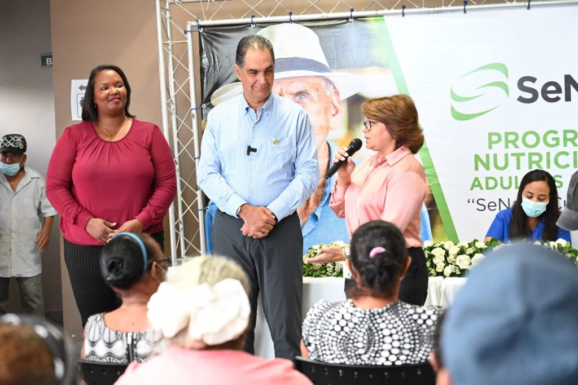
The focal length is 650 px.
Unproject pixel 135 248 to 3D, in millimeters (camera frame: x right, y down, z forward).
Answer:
(-548, 199, 2342)

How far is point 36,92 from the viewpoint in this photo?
725 cm

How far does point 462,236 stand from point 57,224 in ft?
14.3

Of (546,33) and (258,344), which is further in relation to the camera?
(546,33)

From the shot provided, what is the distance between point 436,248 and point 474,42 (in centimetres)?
215

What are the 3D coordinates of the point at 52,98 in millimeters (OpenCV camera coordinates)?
(-2607, -1035, 7211)

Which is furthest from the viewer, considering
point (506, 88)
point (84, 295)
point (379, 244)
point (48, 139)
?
point (48, 139)

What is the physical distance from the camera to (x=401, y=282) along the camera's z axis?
2.89 meters

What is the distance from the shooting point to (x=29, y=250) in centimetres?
591

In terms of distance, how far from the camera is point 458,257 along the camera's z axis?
3.55m

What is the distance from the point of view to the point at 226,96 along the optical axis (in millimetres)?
5285

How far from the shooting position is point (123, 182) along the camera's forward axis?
3.28 metres

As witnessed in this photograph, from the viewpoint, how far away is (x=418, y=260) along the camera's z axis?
116 inches

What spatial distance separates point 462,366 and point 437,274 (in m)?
3.05

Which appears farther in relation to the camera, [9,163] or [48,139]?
[48,139]

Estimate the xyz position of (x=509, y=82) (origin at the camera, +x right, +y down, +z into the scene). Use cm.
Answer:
(171, -85, 505)

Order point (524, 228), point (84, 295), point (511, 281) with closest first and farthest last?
1. point (511, 281)
2. point (84, 295)
3. point (524, 228)

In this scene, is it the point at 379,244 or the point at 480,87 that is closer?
the point at 379,244

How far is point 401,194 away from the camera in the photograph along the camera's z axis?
9.70 ft

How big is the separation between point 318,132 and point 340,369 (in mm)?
3564

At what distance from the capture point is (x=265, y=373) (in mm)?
1375

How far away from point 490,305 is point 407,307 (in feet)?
4.55

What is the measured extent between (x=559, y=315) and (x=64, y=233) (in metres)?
3.02
